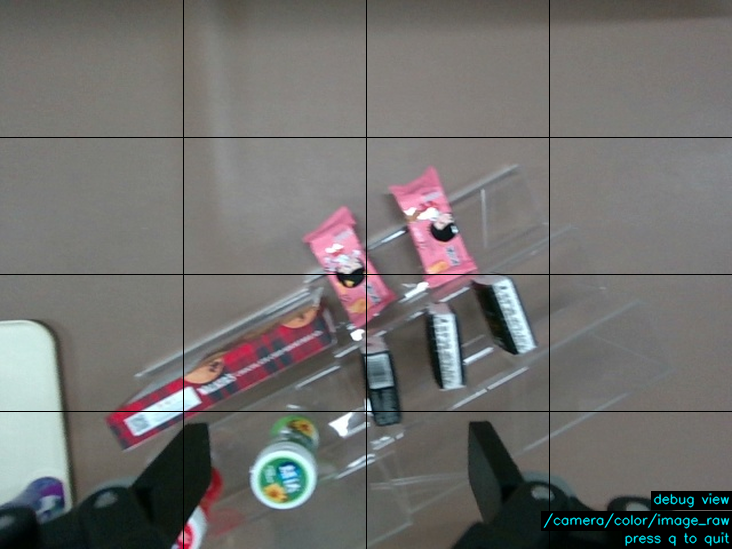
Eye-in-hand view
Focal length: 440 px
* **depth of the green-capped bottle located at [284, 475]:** 0.385 m
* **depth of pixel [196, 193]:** 0.528 m
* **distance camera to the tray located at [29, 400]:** 0.534 m
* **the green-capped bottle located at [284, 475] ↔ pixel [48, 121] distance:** 0.485 m
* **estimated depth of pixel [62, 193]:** 0.520 m
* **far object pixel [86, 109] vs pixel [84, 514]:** pixel [86, 109]
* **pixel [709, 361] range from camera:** 0.576 m
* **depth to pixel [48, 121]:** 0.513 m
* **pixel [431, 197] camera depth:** 0.476 m
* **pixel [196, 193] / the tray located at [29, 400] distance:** 0.327 m
